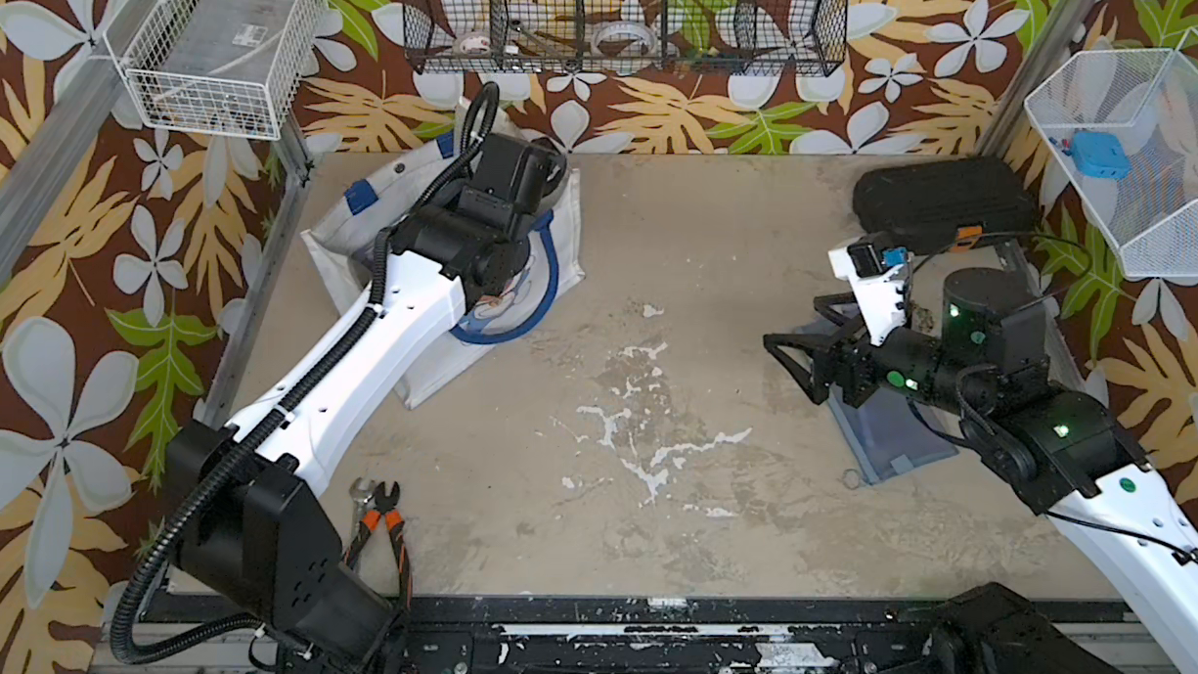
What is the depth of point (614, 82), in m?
1.149
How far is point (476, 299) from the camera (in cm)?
57.6
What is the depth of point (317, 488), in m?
0.453
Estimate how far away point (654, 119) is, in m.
1.207
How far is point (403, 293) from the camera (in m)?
0.525
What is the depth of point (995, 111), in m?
1.202
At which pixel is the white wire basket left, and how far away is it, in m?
(224, 30), 0.881 m
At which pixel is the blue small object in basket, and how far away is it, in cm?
(1094, 154), 87.3 cm
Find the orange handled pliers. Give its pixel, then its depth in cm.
(384, 498), 87.2 cm
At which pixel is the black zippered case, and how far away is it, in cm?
(1000, 207), 110.4 cm
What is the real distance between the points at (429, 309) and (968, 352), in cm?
41.1
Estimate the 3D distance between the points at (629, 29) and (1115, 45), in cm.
65.5
